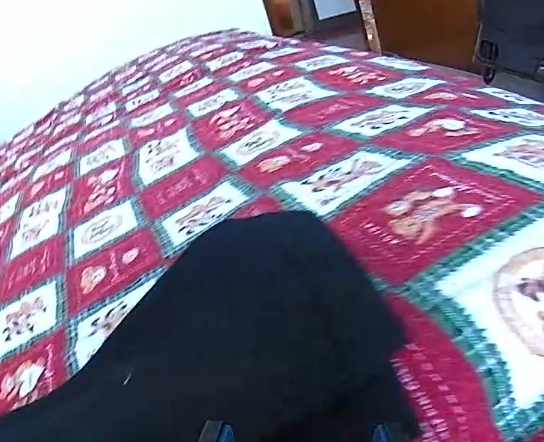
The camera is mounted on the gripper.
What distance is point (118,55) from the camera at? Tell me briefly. 228.7cm or so.
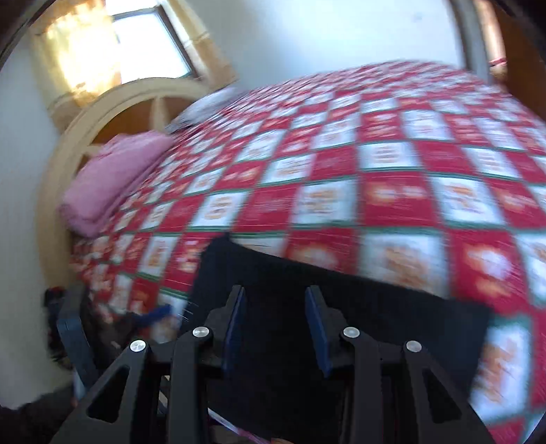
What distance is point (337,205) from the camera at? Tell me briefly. 25.3cm or so.
